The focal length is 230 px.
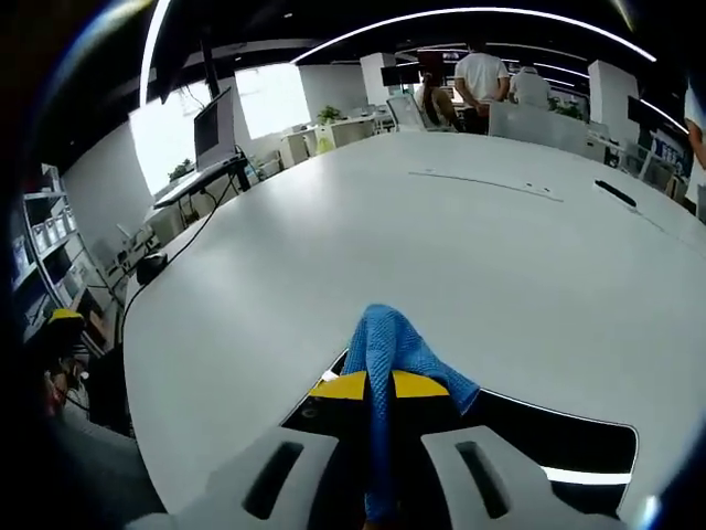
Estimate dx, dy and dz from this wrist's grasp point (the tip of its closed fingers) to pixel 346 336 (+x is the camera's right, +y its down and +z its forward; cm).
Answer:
(-2.4, -0.7, 3.2)

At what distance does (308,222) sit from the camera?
318 mm

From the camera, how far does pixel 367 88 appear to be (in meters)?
4.896

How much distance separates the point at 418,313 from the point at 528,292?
0.095 metres

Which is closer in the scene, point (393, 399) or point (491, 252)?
point (393, 399)

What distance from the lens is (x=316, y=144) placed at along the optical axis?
3916mm

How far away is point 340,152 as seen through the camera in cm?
74.8

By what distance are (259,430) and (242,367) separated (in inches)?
2.18

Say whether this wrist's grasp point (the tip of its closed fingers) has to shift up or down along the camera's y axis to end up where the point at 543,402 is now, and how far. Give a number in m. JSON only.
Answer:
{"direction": "down", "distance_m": 0.023}

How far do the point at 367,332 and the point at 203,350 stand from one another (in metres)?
0.160

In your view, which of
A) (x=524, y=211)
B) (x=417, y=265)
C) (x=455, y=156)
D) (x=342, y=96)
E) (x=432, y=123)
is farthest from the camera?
(x=342, y=96)

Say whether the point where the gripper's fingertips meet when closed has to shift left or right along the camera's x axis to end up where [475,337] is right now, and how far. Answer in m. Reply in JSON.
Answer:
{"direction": "right", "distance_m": 0.062}

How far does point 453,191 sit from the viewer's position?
0.321 meters

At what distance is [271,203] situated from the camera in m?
0.432

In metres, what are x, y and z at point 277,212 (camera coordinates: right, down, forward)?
(-0.155, -0.098, 0.381)

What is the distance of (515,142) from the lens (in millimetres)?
604

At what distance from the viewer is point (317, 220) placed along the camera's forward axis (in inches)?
12.52

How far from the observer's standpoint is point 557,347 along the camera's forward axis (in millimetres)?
111

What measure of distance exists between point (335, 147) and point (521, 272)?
3.734 meters

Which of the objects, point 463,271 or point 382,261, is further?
point 382,261

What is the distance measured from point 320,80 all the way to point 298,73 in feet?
1.960

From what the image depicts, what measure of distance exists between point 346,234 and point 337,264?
56 mm

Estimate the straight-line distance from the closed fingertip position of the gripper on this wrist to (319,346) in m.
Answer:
0.053

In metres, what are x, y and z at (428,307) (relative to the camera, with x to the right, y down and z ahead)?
(0.047, 0.029, 0.166)

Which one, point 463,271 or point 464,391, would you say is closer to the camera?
point 464,391

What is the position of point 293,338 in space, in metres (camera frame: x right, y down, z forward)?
(-0.054, 0.053, 0.165)

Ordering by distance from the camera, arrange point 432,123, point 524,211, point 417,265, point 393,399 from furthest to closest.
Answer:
1. point 432,123
2. point 524,211
3. point 417,265
4. point 393,399
